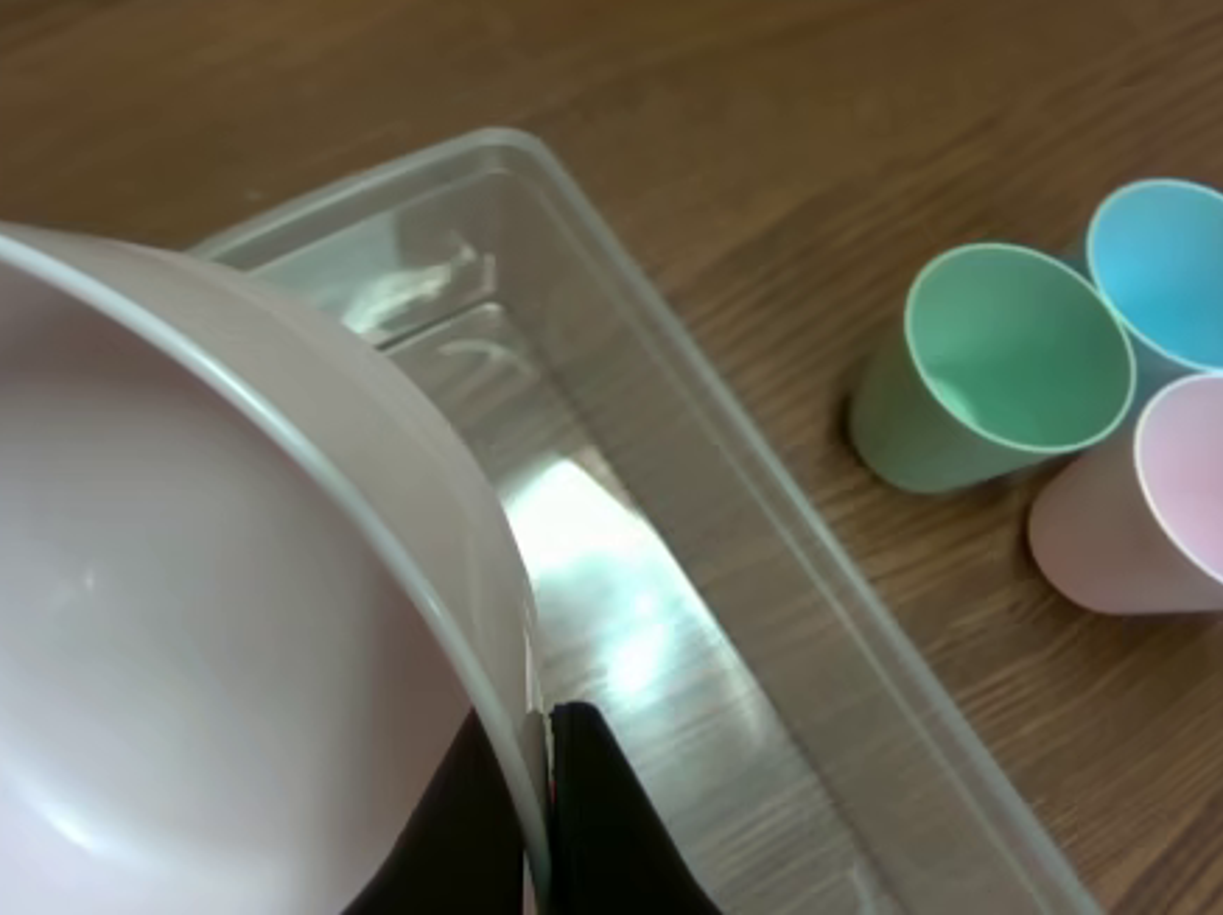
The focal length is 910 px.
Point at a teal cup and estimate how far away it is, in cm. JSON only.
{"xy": [997, 384], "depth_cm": 36.1}
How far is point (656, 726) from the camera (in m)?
0.33
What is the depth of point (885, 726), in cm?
27.0
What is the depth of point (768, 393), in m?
0.38
